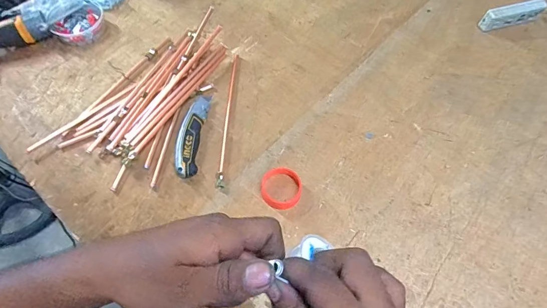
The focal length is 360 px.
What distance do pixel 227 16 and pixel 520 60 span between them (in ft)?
2.074

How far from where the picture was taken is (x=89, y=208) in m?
0.594

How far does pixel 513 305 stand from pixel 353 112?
0.397m

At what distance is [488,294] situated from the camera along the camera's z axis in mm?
535

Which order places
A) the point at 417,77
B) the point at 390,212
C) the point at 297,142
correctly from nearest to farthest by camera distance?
the point at 390,212 < the point at 297,142 < the point at 417,77

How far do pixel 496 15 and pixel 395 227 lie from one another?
537 millimetres

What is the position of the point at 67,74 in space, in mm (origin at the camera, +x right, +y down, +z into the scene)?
(-417, -161, 728)

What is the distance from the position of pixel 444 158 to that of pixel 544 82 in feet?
0.944

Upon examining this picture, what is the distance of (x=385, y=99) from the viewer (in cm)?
70.7

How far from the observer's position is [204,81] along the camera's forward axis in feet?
2.331

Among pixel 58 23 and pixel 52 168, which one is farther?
pixel 58 23

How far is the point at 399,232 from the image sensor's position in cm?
57.7

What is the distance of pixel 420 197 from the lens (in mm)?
609

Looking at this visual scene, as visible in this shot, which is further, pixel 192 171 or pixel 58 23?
pixel 58 23

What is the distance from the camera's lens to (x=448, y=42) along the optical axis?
78.1cm

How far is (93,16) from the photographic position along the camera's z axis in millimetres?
786

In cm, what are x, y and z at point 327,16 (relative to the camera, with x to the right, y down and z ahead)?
(12.3, -31.1, 81.6)

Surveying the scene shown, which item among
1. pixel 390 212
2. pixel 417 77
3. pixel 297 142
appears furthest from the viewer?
pixel 417 77

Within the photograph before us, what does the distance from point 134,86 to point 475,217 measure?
2.149ft

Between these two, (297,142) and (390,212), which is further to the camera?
(297,142)

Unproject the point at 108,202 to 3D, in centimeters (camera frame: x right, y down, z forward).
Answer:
(-27.5, 8.1, 60.0)

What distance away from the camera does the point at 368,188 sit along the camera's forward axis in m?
0.616

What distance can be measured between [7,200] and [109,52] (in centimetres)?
104.5
